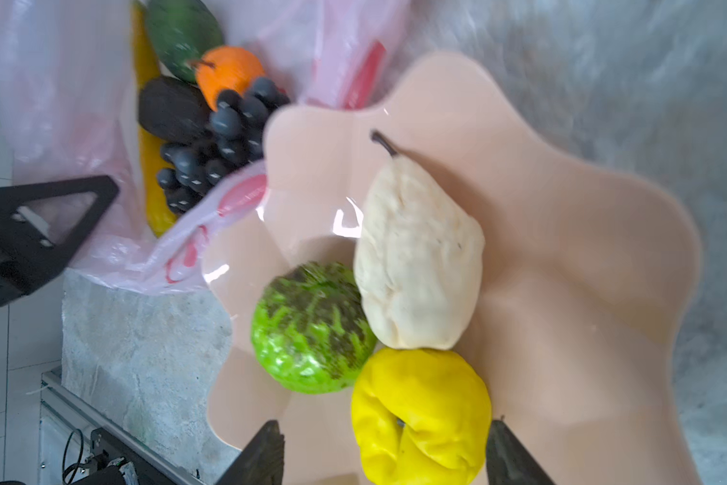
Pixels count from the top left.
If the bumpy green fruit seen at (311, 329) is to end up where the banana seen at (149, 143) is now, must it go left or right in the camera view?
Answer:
Left
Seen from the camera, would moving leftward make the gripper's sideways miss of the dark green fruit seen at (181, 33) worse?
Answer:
No
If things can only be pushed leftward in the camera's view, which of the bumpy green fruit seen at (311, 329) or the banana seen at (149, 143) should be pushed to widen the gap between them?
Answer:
The banana
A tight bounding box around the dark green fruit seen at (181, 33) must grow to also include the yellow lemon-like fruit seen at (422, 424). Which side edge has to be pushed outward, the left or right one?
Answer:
Right
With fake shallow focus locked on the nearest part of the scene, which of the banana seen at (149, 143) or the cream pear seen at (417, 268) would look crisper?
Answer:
The cream pear
